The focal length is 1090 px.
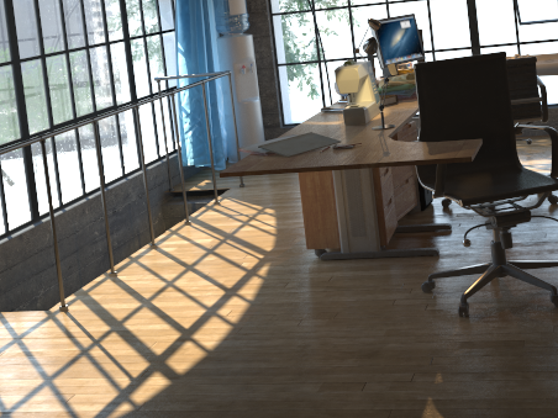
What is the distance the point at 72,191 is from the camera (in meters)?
26.0

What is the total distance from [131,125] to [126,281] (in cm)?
1668

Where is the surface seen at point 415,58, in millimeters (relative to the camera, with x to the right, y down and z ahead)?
(889, -974, 7022)

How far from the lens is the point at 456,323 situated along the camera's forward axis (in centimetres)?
445

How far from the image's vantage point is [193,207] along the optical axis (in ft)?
26.0

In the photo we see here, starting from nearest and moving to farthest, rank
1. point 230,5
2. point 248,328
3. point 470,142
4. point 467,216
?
point 470,142, point 248,328, point 467,216, point 230,5

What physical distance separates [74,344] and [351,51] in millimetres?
19710

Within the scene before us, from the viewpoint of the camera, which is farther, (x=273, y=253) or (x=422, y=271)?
(x=273, y=253)

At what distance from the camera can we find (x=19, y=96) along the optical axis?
6.25 m

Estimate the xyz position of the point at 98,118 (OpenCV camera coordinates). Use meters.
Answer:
(-0.94, -0.47, 5.70)

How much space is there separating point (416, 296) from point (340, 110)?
1.17 meters

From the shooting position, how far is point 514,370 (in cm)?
390

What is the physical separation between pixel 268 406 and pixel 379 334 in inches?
28.9

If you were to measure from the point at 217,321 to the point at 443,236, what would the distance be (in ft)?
5.00

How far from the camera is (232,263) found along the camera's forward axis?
5.81m

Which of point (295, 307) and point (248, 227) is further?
point (248, 227)

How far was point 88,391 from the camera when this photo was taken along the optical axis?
4.23 m

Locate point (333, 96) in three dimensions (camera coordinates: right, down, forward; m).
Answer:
(1.23, -2.51, 24.40)

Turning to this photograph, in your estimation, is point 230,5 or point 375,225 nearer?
point 375,225

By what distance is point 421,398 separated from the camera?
12.3 ft

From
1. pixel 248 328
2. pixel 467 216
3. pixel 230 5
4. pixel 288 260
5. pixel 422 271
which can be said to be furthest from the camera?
pixel 230 5

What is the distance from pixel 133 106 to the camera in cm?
613

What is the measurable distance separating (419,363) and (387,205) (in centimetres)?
173
